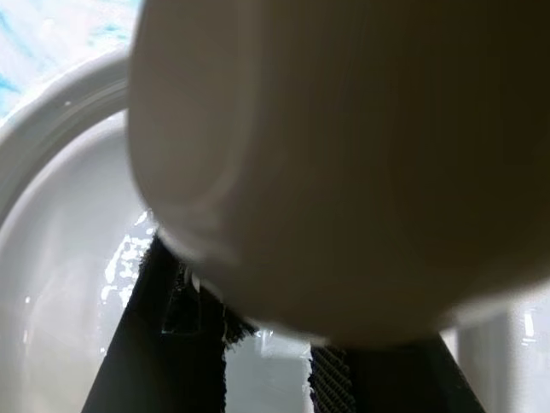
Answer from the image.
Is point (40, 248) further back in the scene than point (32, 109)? yes
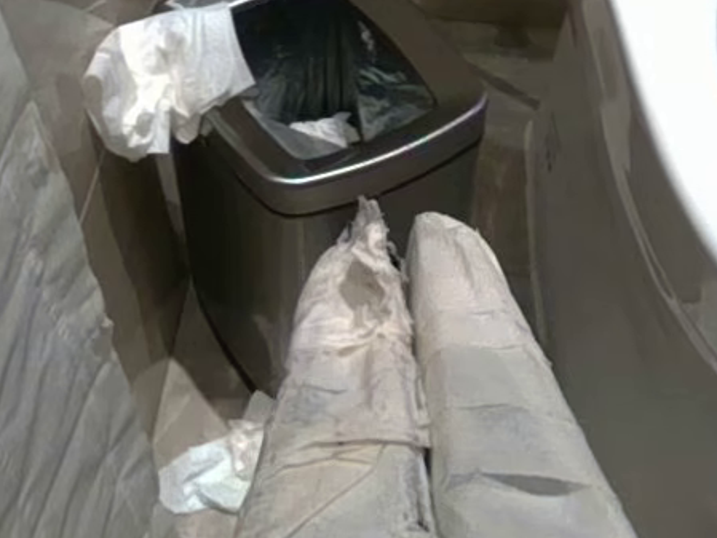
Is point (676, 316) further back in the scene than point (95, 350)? yes
